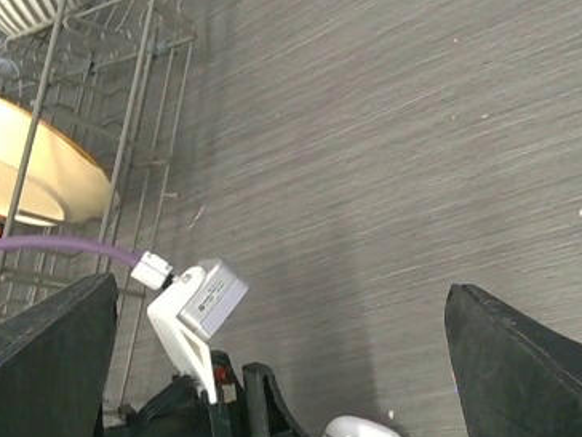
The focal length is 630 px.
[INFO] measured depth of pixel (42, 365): 10.7 centimetres
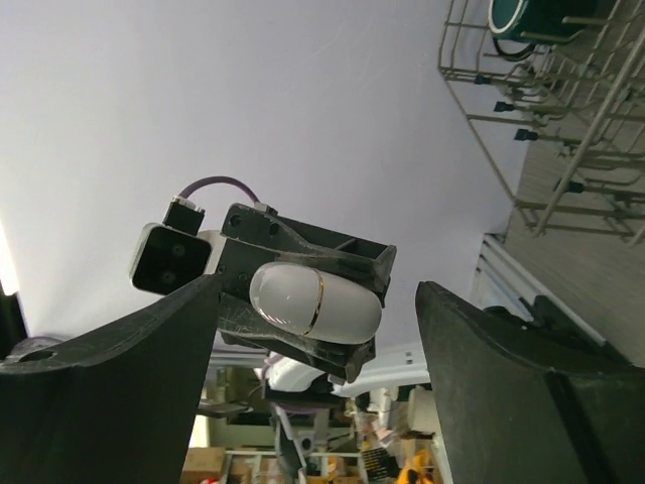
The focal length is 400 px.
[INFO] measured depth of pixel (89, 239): 74.0 centimetres
